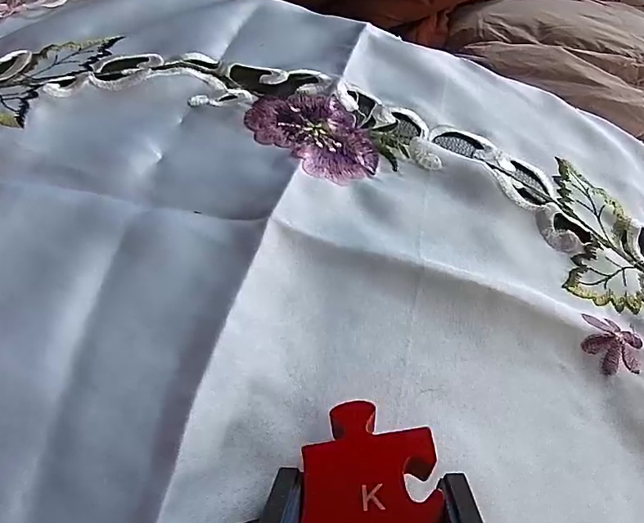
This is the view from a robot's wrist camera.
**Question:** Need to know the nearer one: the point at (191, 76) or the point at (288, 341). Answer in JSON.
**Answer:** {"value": "point at (288, 341)"}

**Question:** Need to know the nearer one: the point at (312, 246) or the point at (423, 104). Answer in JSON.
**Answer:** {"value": "point at (312, 246)"}

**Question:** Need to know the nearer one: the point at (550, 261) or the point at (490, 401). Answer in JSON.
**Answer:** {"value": "point at (490, 401)"}

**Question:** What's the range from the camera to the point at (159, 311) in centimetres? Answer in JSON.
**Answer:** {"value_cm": 13.8}

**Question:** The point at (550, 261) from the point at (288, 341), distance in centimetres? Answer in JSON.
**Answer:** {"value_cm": 11.3}

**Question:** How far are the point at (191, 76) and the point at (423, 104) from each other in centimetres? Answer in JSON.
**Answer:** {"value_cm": 11.2}

